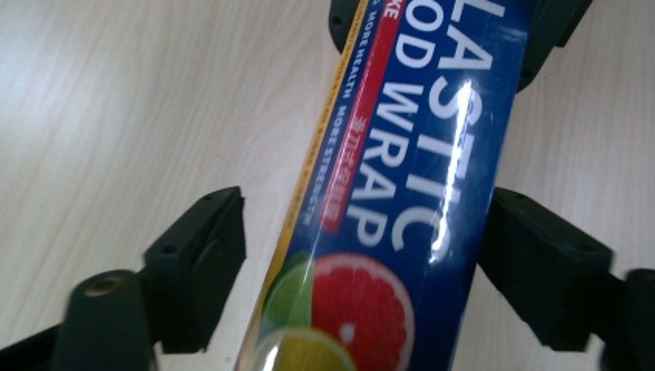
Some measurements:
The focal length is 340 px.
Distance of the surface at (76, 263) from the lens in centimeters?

around 21.4 cm

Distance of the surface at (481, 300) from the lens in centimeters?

around 19.9 cm

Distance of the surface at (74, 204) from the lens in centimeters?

around 22.2 cm

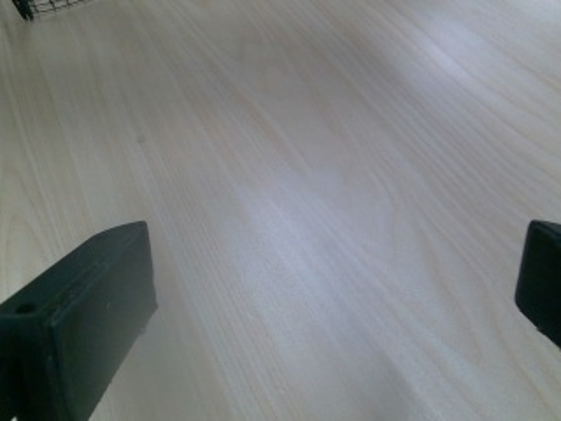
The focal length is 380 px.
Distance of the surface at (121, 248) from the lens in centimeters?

around 7.9 cm

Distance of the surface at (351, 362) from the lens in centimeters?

around 16.3 cm

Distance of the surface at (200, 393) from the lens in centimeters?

around 16.2 cm

